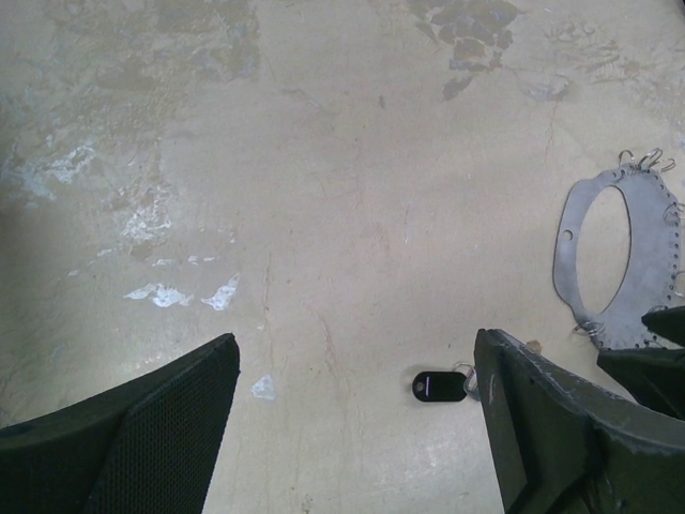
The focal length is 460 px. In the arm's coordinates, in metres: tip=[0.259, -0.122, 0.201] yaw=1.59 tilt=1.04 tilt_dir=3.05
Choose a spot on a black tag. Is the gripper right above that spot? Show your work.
Black tag: pixel (436, 386)
Spot straight below the gripper: (324, 343)
Gap right in the picture ≈ 0.080 m
Gap up in the picture ≈ -0.030 m
Picture right, in the arm's axes = (cos(yaw), sin(yaw)) = (cos(1.59), sin(1.59)) = (-0.019, 1.000)
Picture up, in the arm's axes = (-sin(yaw), cos(yaw)) = (-1.000, -0.019)
Move = gap right × picture right + gap up × picture up = 0.080 × (-0.019, 1.000) + (-0.030) × (-1.000, -0.019) = (0.028, 0.081) m
New position = tip + move = (0.259, -0.122) + (0.028, 0.081) = (0.287, -0.041) m
Distance to move = √(0.028² + 0.081²) = 0.086 m
Lined up (within 0.02 m)? 0.086 ≥ 0.02, so no
